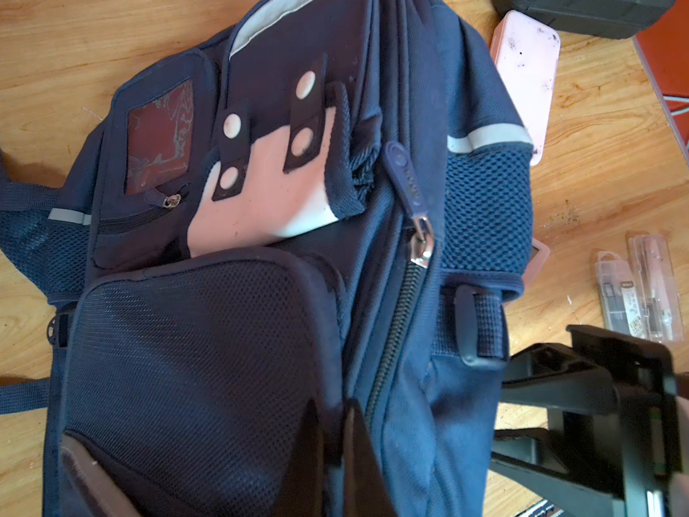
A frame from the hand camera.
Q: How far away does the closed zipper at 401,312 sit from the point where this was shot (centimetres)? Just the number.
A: 10.0
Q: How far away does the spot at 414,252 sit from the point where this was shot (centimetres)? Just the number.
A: 10.2
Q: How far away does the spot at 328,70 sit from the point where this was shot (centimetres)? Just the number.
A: 12.8
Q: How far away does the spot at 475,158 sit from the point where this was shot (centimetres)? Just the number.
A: 14.4
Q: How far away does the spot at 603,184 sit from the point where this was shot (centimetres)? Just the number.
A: 44.8
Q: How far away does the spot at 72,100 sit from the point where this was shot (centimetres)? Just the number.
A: 31.1
